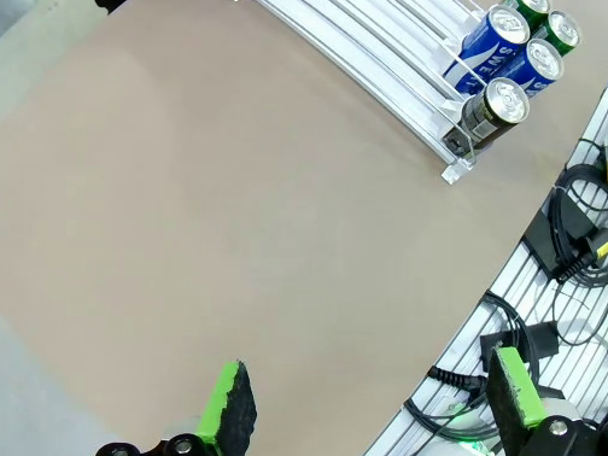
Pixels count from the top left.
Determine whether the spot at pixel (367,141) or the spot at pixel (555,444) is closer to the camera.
the spot at pixel (555,444)

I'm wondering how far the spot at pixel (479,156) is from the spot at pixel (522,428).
483 mm

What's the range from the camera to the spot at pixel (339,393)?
455 mm

